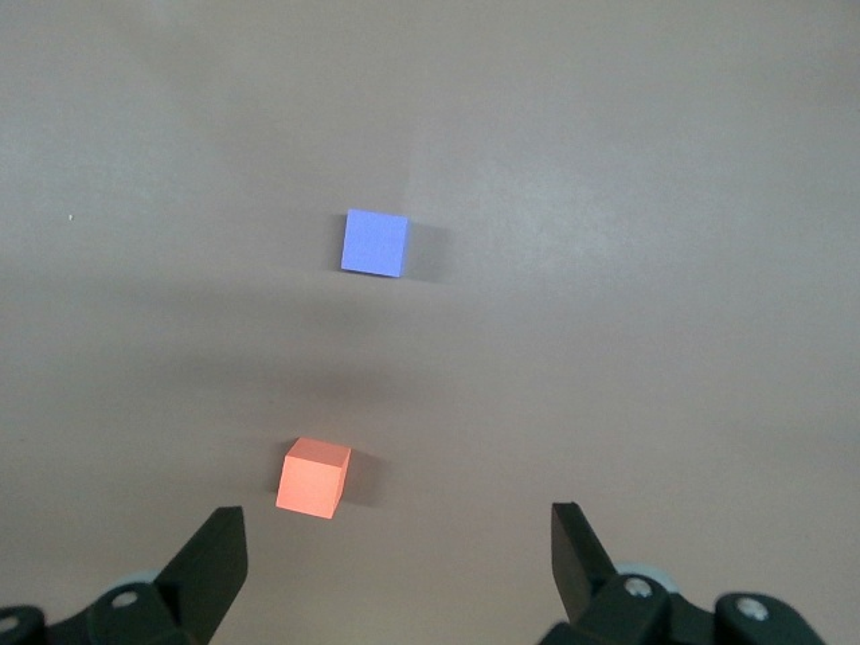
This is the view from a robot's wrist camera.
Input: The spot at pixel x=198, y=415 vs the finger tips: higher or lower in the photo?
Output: Higher
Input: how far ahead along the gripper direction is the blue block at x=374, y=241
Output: Roughly 14.5 inches
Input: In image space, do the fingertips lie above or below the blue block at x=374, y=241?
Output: Below
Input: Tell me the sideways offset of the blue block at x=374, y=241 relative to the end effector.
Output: 1.7 inches left
